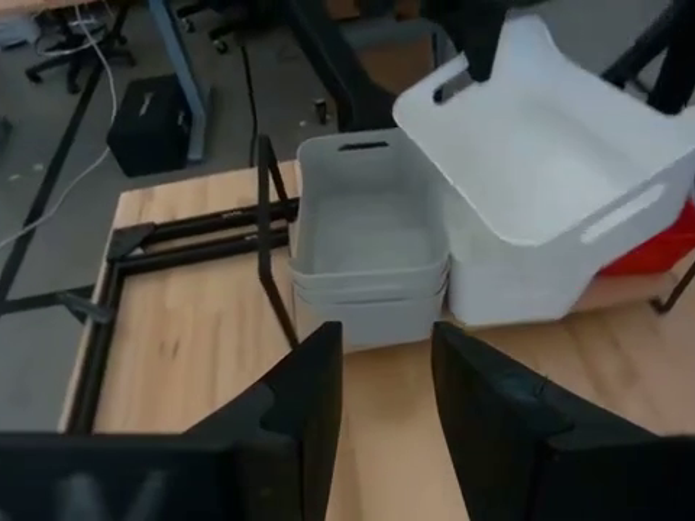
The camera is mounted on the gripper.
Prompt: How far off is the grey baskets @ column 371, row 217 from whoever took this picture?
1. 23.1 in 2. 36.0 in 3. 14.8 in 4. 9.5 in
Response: 1.

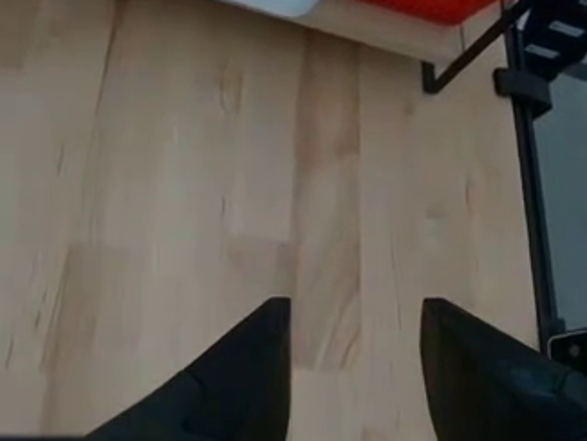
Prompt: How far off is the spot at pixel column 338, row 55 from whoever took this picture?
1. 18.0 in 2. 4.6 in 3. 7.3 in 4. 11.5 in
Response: 1.

